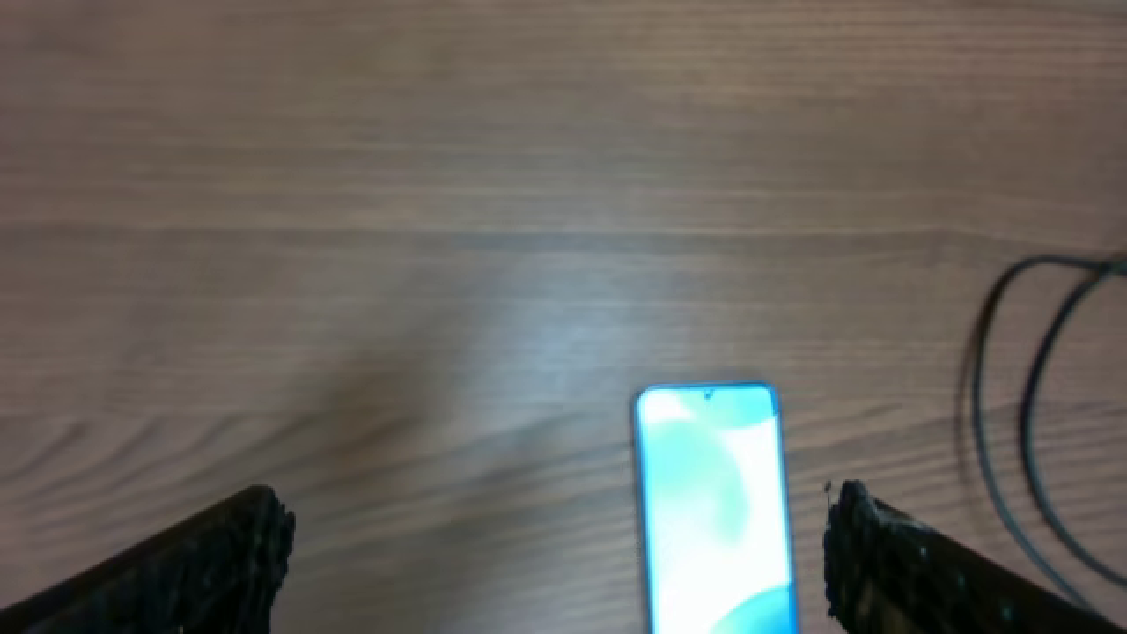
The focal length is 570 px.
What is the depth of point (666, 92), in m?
0.319
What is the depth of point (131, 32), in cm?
27.8
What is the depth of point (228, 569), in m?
0.080
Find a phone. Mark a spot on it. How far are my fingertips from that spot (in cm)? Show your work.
Where the fingertips would meet: pixel (559, 520), depth ≈ 9.5 cm
Phone: pixel (710, 425), depth ≈ 28.8 cm
Ahead = object depth - fingertip depth = 28.8 - 9.5 = 19.3 cm
Right of the fingertips ≈ 7.4 cm
Down from the fingertips ≈ 2.0 cm
Total distance = √(ahead² + right² + down²) = √(19.3² + 7.4² + 2.0²) = 20.8 cm
